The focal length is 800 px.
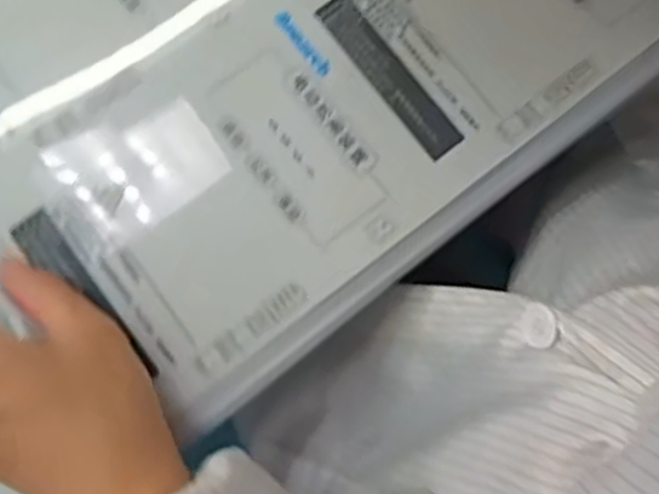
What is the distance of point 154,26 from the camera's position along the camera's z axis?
39.1 cm

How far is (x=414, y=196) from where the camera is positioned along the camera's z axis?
0.383m

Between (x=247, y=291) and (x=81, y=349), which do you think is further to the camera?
(x=247, y=291)

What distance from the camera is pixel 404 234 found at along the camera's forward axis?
382mm

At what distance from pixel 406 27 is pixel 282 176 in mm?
97

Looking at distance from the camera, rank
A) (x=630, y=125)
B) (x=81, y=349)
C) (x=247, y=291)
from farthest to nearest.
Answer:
(x=630, y=125), (x=247, y=291), (x=81, y=349)

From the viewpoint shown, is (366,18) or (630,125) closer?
(366,18)

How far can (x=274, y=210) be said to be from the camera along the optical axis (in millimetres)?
383

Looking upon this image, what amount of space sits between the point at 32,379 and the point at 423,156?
196 mm

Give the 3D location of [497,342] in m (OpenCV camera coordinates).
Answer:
(0.077, 0.043, 0.371)

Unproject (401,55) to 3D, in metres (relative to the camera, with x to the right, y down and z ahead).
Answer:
(0.036, -0.096, 0.388)

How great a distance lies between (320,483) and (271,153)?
184 mm

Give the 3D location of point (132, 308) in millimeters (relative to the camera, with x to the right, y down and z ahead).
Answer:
(-91, 27, 381)

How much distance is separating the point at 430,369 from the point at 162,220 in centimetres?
15.0

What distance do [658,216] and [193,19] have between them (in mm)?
245

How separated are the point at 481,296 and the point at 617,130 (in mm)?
171

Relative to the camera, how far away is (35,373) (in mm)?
326

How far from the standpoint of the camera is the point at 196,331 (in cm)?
37.9

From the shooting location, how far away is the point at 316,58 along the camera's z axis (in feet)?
1.277

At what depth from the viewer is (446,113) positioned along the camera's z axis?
38.5cm

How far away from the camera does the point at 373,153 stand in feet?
1.263

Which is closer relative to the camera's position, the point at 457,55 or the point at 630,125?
the point at 457,55

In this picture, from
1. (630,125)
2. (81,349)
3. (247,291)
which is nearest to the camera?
(81,349)
